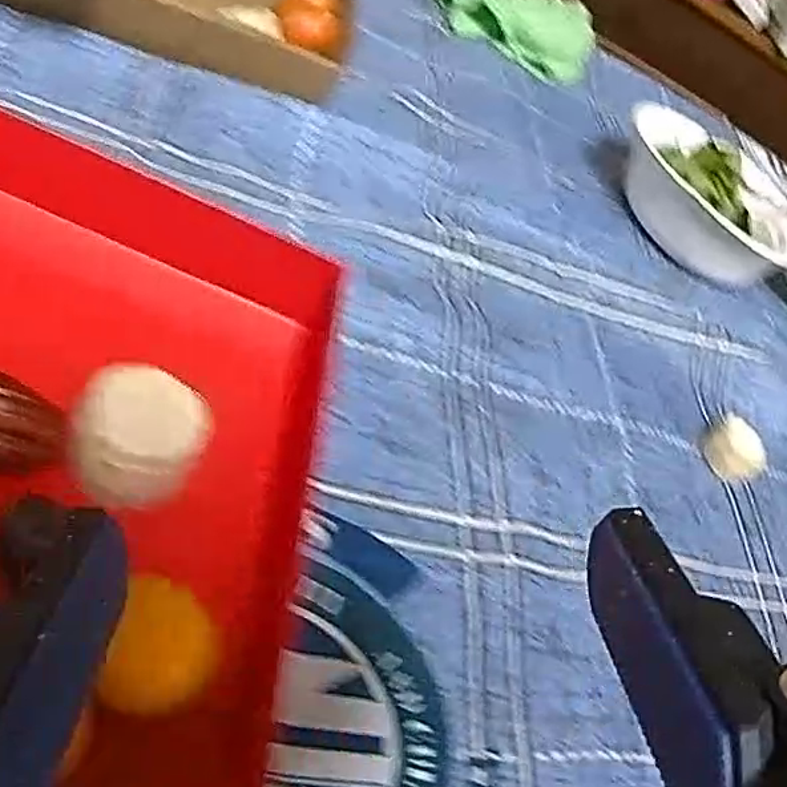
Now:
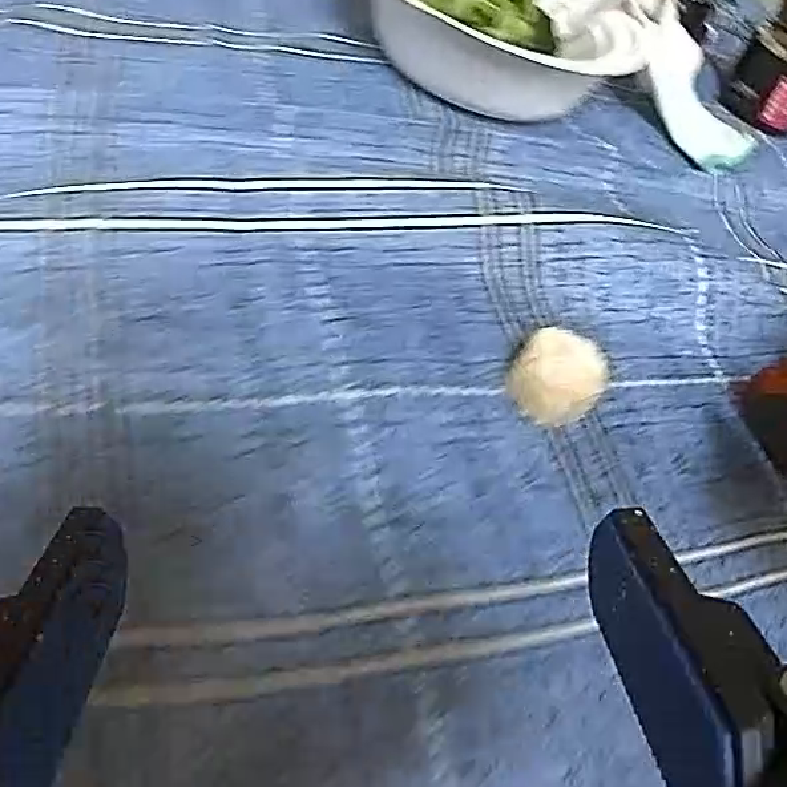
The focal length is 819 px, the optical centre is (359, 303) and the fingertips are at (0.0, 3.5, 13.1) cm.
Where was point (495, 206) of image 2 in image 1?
[705, 331]
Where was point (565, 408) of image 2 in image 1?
[739, 471]
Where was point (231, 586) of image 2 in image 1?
[560, 513]
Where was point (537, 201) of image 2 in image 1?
[728, 336]
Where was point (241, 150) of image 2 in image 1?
[552, 244]
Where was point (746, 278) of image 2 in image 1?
out of view
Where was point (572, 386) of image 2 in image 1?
[748, 457]
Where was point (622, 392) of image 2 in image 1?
[764, 474]
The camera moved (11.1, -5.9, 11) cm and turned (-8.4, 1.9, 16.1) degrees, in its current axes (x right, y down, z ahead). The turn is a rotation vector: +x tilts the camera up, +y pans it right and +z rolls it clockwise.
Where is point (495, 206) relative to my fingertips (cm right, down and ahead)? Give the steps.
Match in image 1: (705, 331)
Lens distortion: too large to triangulate
Depth: about 31.9 cm
Right of the camera = (x - centre x) * depth / focal length = (495 - 359) * 31.9 / 819 = 5.3 cm
Down from the camera = (y - centre y) * depth / focal length = (206 - 303) * 31.9 / 819 = -3.8 cm
From the fingertips = (right, down, depth) - fingertips = (5.3, -3.8, 31.9) - (0.0, 3.5, 13.1) = (5.3, -7.3, 18.8) cm
Between the fingers? no
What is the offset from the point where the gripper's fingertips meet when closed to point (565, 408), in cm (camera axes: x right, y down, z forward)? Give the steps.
Match in image 1: (739, 471)
Lens distortion: significant, but it mostly cancels in the depth
With the camera's turn undone = (739, 471) rotated by (8.4, -1.9, -16.1) degrees = (718, 244)
Disparity in y = 244 - 408 = -164 px
Pixels from centre = 244 - 303 = -59 px
Depth = (focal length * move down - pixels from centre * move ahead) / disparity = (819 * (-5.9) - (-59) * 11) / (-164) = (-4832.1 - (-649)) / (-164) = -4183.1 / (-164) = 25.5 cm
Right of the camera: about 6.6 cm
Down from the camera: about 3.4 cm
From the fingertips = (right, down, depth) - fingertips = (6.6, 3.4, 25.5) - (0.0, 3.5, 13.1) = (6.6, -0.1, 12.4) cm
Between the fingers? no
